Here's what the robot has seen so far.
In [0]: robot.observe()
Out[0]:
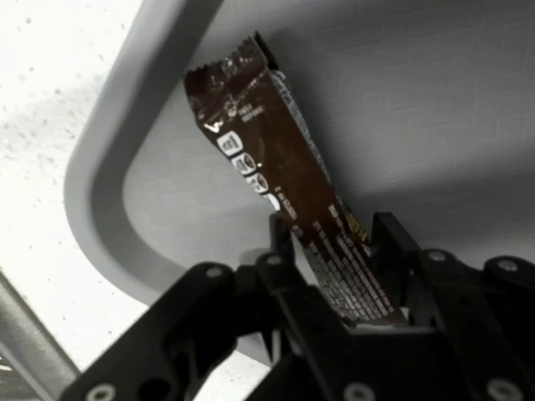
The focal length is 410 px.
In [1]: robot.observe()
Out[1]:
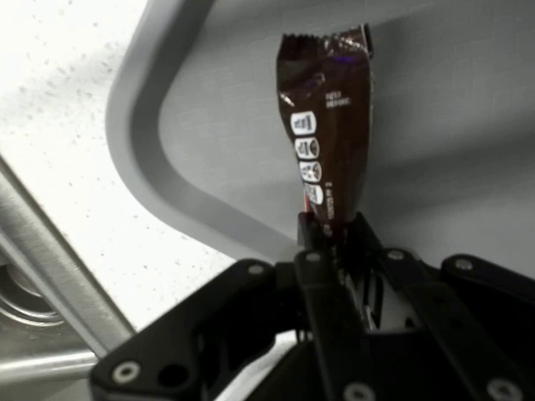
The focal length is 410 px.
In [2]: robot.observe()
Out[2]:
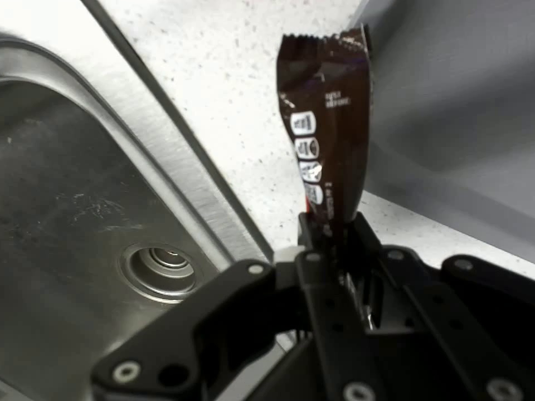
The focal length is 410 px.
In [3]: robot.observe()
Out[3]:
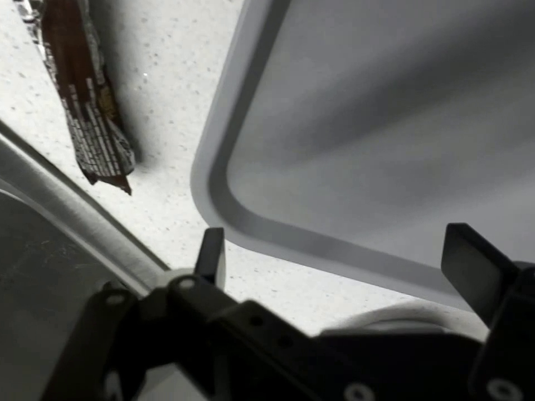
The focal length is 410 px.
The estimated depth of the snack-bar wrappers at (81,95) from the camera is 189 millimeters.
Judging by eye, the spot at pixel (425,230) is 279 millimeters from the camera.
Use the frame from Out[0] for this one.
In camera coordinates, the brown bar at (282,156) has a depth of 138 millimeters.
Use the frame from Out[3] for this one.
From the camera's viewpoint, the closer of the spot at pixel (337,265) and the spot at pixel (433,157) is the spot at pixel (433,157).
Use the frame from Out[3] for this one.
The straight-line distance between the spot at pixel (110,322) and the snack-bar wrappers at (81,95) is 131 millimeters.
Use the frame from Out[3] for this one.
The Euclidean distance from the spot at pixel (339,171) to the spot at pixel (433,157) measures 54 millimeters.
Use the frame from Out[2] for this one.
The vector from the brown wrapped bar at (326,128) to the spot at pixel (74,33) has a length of 146 millimeters.
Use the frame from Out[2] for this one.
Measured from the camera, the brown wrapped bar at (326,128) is 126 millimeters away.
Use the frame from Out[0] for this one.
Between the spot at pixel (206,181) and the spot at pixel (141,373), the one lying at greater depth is the spot at pixel (206,181).
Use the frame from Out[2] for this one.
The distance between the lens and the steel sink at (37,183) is 422 millimeters.
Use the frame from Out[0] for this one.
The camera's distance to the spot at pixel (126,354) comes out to 88 millimeters.
